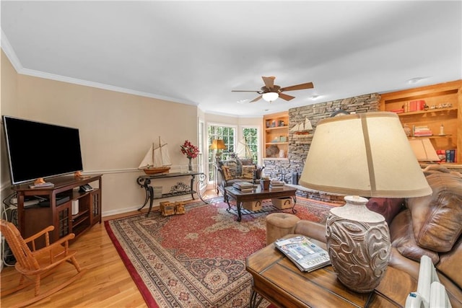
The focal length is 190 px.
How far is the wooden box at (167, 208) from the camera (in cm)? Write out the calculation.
Endpoints: (159, 208), (174, 208)
True size ≈ 27.5 cm
Apparent size = 174 − 159 = 15 px
Depth = focal length × true size / apparent size = 190 × 27.5 / 15 = 348.3 cm
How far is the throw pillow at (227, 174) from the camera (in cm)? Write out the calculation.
Endpoints: (224, 165), (229, 180)
True size ≈ 37.2 cm
Apparent size = √((229 − 224)² + (180 − 165)²) = 16 px
Depth = focal length × true size / apparent size = 190 × 37.2 / 16 = 441.8 cm
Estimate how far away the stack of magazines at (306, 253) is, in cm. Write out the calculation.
Endpoints: (274, 242), (330, 264)
True size ≈ 36.9 cm
Apparent size = √((330 − 274)² + (264 − 242)²) = 60 px
Depth = focal length × true size / apparent size = 190 × 36.9 / 60 = 116.8 cm
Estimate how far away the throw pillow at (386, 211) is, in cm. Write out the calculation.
Endpoints: (366, 205), (403, 205)
True size ≈ 32.5 cm
Apparent size = 403 − 366 = 37 px
Depth = focal length × true size / apparent size = 190 × 32.5 / 37 = 166.9 cm
